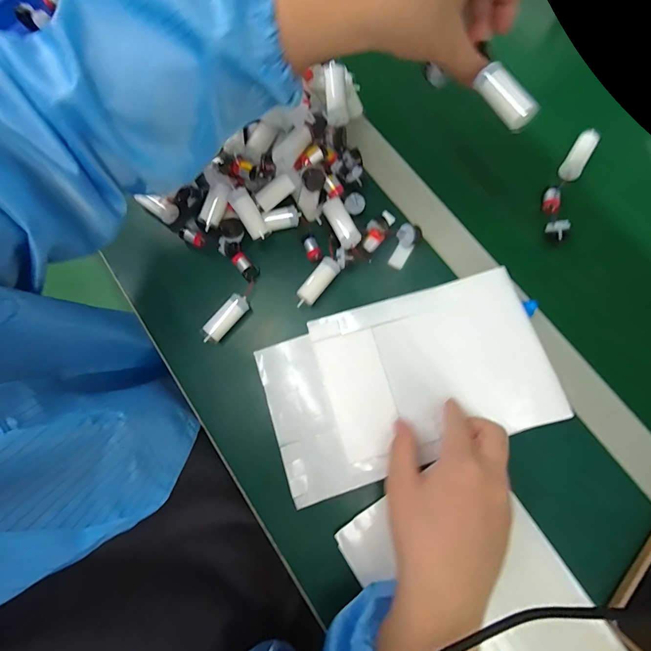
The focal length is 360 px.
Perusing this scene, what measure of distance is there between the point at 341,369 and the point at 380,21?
10.51 inches

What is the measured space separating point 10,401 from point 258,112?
259 mm

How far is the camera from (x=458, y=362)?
1.161 feet

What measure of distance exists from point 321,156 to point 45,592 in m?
0.361

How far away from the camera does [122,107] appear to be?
9.26 inches

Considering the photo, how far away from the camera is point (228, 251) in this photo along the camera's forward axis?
38.0 centimetres

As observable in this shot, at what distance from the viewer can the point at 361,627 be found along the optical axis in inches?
10.26

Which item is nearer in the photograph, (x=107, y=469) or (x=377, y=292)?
(x=107, y=469)

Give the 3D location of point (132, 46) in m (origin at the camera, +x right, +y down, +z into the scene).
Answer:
(-0.118, -0.171, 0.222)

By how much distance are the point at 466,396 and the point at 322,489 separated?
0.526 ft

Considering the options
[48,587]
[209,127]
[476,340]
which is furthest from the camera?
[476,340]

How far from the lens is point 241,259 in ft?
1.232

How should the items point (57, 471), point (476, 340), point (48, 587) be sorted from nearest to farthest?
point (48, 587)
point (57, 471)
point (476, 340)

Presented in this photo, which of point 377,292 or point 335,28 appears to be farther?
point 377,292

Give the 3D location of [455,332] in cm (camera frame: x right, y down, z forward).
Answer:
(12.9, 0.7, 35.9)

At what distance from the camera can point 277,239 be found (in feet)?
1.285

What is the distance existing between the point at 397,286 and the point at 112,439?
0.285 m

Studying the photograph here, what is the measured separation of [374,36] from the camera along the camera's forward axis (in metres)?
0.233

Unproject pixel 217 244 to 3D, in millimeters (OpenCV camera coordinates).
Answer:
(-112, -85, 378)

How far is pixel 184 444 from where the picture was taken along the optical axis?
297mm

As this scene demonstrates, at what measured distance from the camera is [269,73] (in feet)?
0.757

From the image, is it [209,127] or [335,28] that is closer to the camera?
[335,28]

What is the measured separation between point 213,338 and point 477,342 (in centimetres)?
25.9
